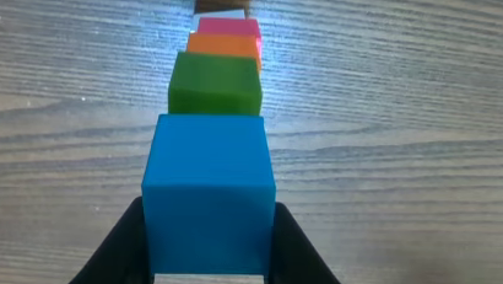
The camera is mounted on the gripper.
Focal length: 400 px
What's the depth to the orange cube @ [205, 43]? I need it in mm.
Approximately 145 millimeters.
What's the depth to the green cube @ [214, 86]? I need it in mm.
Somewhere near 112 millimeters.
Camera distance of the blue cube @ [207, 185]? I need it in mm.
The depth is 78 millimeters.
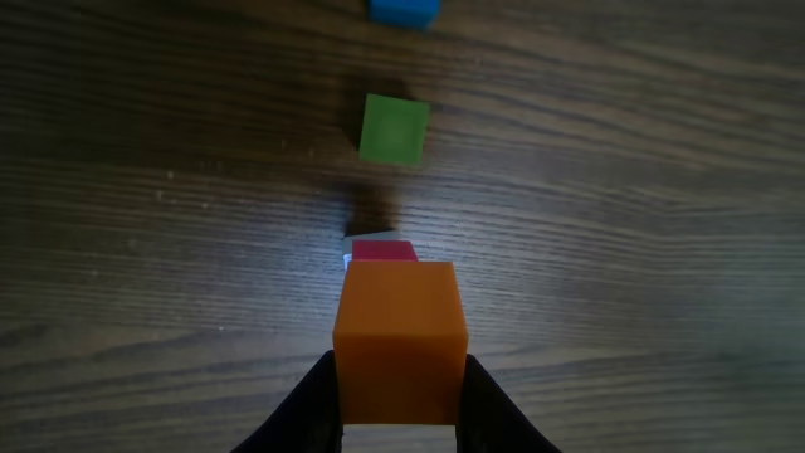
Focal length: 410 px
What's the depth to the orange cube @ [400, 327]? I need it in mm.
Approximately 80 millimeters.
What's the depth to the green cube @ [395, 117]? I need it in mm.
Somewhere near 163 millimeters.
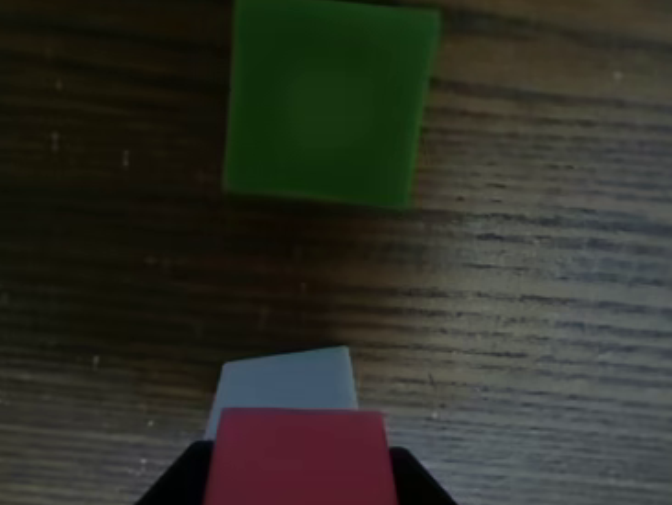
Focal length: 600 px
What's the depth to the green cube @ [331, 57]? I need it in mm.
Approximately 75 millimeters.
